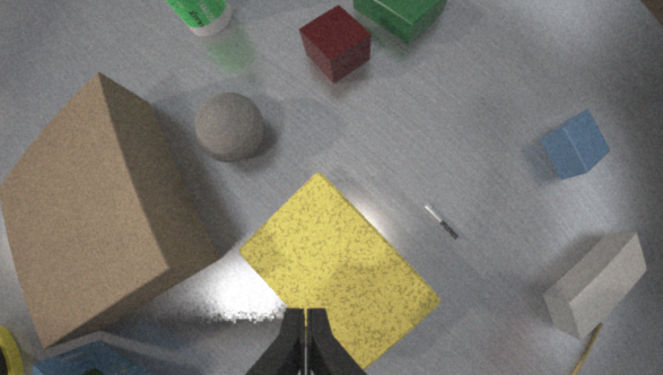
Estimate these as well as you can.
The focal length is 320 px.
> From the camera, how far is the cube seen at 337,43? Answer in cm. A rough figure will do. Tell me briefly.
The depth of the cube seen at 337,43 is 20 cm.
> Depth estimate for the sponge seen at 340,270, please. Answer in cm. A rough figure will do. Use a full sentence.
The distance between the lens and the sponge seen at 340,270 is 18 cm.
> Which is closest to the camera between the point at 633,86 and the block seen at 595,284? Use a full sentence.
Of the point at 633,86 and the block seen at 595,284, the lower depth value goes to the block seen at 595,284.
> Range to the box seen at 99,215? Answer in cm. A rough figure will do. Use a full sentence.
The distance between the lens and the box seen at 99,215 is 16 cm.
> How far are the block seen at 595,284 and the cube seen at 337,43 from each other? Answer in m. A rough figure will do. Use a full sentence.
The block seen at 595,284 and the cube seen at 337,43 are 0.25 m apart.
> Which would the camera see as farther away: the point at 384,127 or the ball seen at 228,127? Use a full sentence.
As for the point at 384,127 and the ball seen at 228,127, the farther away is the point at 384,127.
